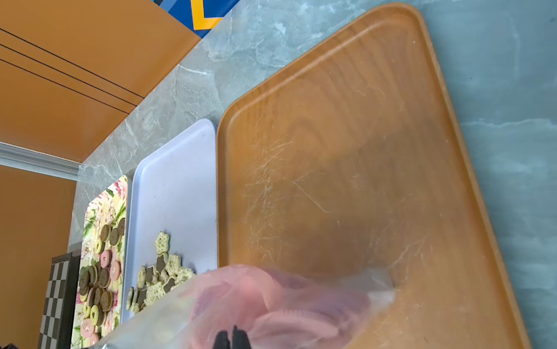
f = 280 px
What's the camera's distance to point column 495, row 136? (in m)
0.192 m
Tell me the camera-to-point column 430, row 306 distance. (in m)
0.185 m
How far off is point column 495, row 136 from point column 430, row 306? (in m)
0.102 m
